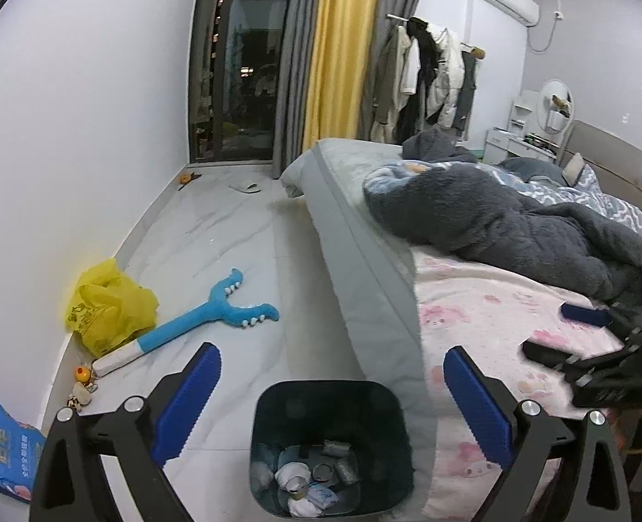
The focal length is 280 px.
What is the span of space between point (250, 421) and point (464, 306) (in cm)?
55.7

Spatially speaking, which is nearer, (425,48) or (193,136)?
(425,48)

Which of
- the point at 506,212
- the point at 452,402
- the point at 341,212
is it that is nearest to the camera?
the point at 452,402

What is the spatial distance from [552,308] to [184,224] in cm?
152.9

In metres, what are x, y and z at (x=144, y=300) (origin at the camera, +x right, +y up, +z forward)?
(-0.557, -0.119, 0.750)

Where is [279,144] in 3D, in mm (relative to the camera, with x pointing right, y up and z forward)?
(-297, 824, 1852)

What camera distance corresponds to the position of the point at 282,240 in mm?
1294

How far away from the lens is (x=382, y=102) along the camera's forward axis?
1.653 meters

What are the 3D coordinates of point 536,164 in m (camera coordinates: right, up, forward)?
(1.320, 0.607, 1.278)

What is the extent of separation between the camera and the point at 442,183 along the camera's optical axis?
0.385 metres

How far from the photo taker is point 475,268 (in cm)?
39.4

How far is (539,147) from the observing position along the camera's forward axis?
1718mm

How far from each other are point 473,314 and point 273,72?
93.98 inches

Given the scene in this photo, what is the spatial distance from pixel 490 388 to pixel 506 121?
3.049 meters

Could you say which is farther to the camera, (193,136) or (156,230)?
(193,136)

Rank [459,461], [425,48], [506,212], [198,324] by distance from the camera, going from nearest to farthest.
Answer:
[459,461] → [506,212] → [198,324] → [425,48]

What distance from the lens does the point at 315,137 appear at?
189.6cm

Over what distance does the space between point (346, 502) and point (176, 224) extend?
1.431 metres

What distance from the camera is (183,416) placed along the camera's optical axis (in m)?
0.077

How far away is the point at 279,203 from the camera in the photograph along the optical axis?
5.353 ft

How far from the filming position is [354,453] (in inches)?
20.94

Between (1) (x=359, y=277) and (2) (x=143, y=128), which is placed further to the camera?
(2) (x=143, y=128)

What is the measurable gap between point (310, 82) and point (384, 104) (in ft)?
1.701
